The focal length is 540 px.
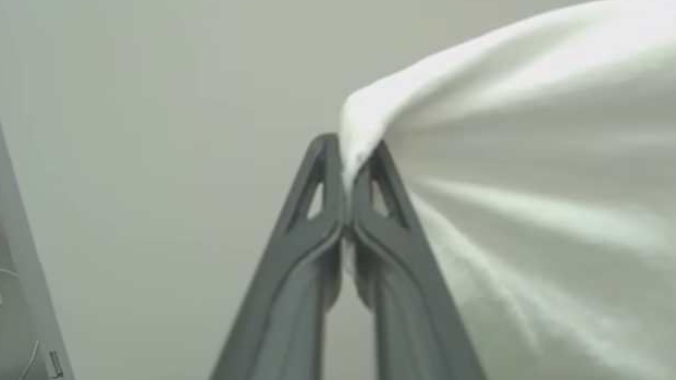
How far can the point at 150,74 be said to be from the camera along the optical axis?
43.7 cm

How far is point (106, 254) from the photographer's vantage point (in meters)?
0.534

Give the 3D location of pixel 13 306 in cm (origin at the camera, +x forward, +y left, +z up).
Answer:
(165.7, 100.6, -36.1)

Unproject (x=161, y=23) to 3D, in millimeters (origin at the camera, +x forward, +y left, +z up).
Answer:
(410, 143, 134)

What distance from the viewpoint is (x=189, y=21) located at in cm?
41.6

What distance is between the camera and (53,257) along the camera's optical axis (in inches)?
20.66

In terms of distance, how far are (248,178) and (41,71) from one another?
0.663 feet

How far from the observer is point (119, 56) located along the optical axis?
415 mm

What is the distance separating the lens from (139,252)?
53.8 cm

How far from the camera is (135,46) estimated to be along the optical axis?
16.32 inches

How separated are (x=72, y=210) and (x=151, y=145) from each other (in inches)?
4.01

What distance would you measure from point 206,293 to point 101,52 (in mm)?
277

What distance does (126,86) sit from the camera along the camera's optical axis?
437 millimetres

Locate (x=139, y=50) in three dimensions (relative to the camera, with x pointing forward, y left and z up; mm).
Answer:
(418, 162, 114)

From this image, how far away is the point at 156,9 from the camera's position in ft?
1.325

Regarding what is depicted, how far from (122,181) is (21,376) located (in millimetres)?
1139

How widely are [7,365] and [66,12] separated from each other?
1338 mm
